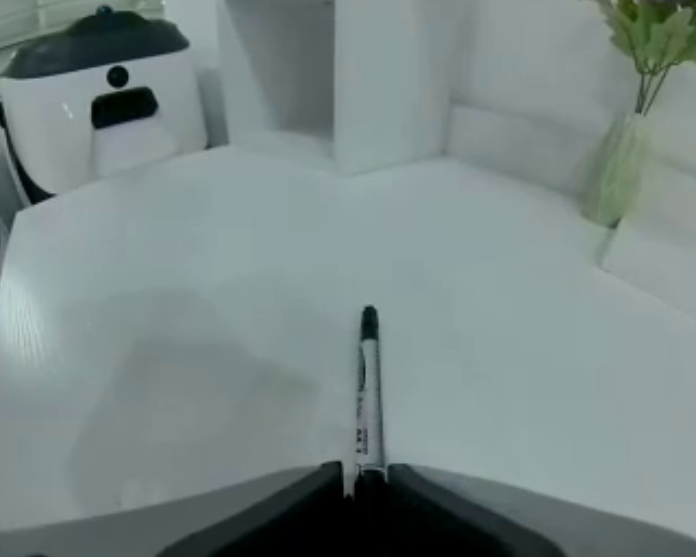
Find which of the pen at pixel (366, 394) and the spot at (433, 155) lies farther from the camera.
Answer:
The spot at (433, 155).
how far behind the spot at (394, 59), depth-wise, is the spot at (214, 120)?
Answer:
68.8 cm.
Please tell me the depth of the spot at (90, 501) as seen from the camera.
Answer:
9.8 cm.
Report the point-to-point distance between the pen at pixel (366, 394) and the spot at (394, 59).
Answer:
41.4 cm.
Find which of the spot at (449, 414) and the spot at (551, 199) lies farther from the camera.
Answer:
The spot at (551, 199).
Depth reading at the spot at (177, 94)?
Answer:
81.1 cm.
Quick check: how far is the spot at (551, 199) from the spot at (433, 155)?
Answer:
21.0 cm.
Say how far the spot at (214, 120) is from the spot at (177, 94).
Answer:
26.0 cm.
